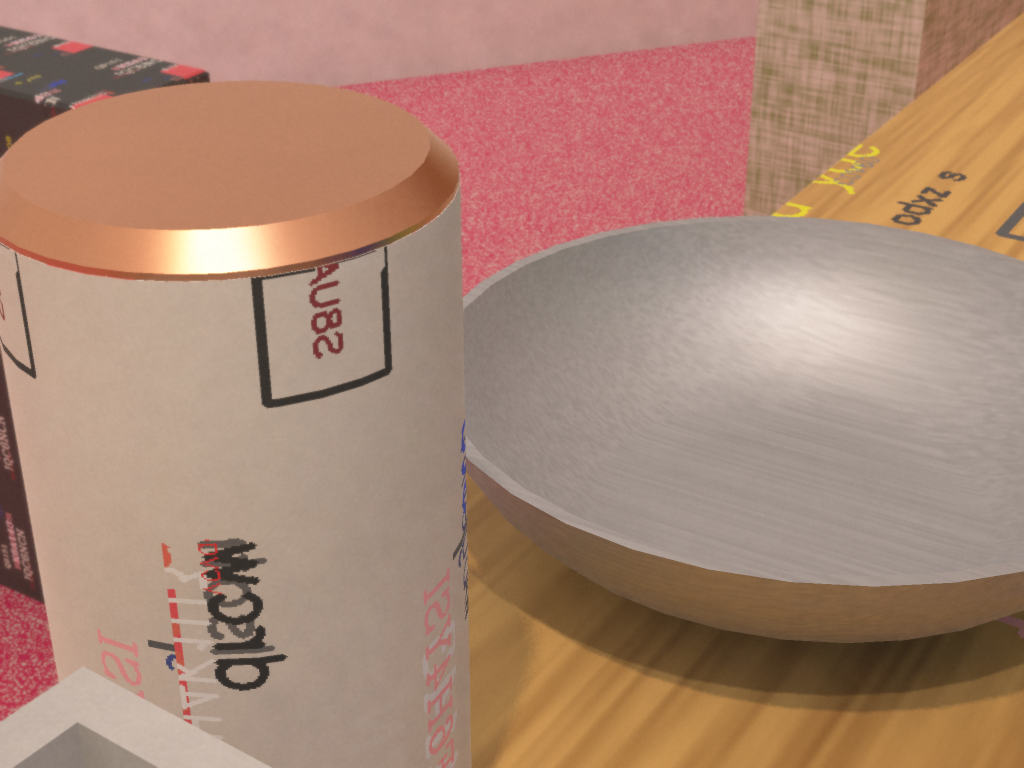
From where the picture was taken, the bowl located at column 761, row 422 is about 39.2 centimeters away.
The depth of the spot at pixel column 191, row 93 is 24.4 centimeters.
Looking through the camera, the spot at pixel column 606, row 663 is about 31.8 centimeters away.
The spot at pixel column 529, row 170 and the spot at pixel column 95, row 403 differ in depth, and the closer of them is the spot at pixel column 95, row 403.
